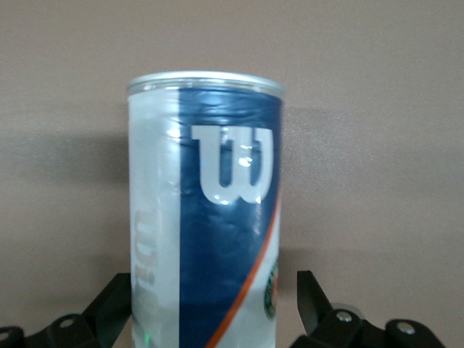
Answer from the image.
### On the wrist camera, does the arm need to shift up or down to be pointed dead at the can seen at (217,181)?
Up.

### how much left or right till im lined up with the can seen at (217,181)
Right: 4 millimeters.

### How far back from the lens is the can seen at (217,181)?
107 millimeters.

